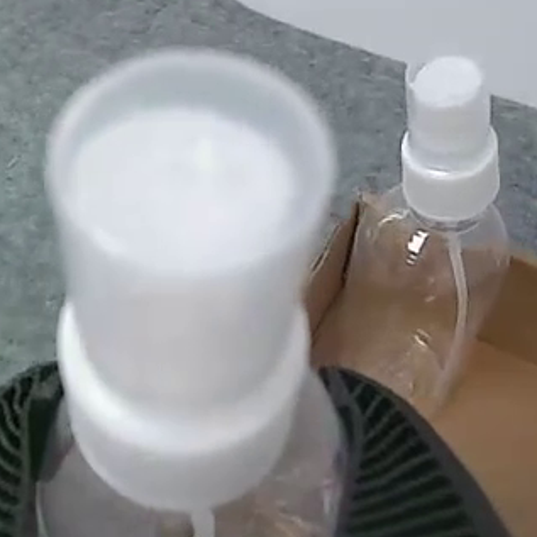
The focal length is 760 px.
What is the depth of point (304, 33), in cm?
41.0
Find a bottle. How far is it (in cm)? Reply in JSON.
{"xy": [409, 331], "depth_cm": 27.9}
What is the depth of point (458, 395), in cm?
27.5
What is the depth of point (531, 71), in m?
0.357
